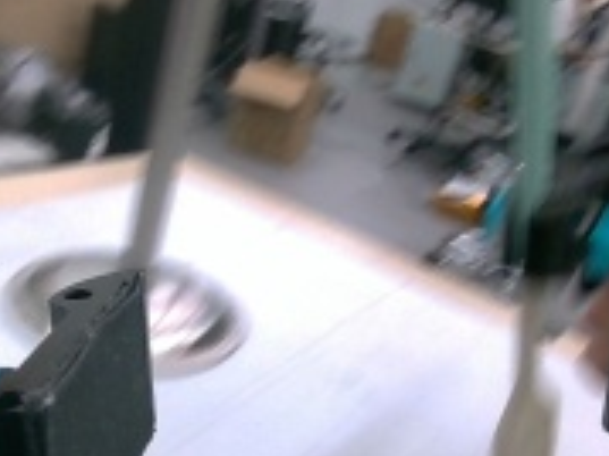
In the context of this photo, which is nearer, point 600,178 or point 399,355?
point 600,178

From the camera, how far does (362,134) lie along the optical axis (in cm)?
393.0

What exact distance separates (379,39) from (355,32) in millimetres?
141

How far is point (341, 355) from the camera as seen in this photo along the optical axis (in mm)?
485

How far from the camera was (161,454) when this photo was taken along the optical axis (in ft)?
1.142

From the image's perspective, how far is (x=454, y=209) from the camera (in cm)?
303.3

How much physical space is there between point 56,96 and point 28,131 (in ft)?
0.472

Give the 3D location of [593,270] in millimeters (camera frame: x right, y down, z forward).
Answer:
(83, 12, 212)

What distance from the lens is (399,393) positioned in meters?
0.459

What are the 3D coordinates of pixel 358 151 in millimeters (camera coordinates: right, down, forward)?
(267, -368, 3649)

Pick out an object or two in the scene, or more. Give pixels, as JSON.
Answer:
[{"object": "blurred spatula", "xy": [529, 440]}]

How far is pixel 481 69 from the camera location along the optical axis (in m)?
3.798

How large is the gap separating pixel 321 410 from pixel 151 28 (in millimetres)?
2585

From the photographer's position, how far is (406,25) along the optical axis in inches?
166.18

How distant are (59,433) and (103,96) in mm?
3096

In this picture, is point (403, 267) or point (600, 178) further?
point (403, 267)

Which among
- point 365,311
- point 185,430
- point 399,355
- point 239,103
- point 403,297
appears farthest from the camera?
point 239,103

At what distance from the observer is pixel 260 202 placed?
724mm
